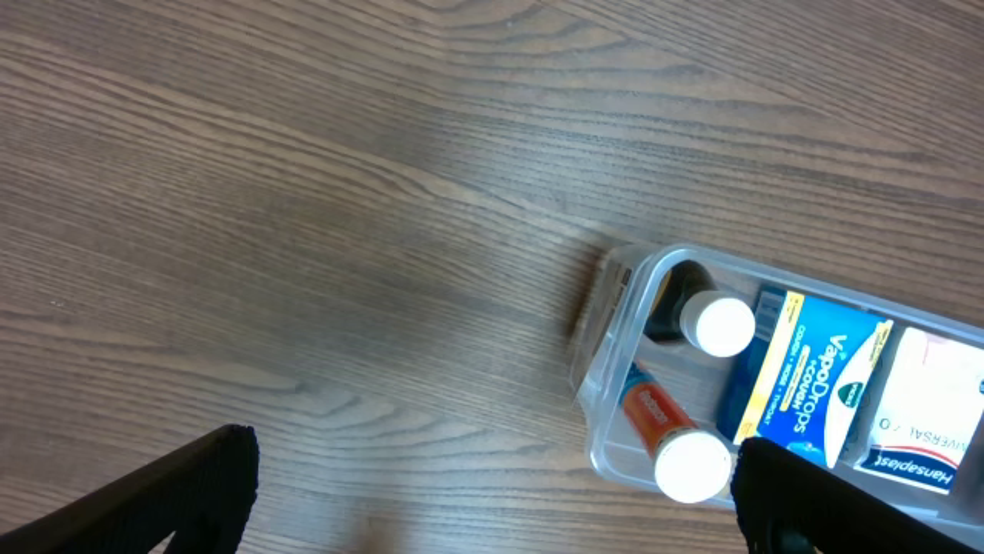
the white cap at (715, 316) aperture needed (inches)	1.4
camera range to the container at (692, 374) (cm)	36.8
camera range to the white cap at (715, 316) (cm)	23.7
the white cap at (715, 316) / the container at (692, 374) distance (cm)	14.7
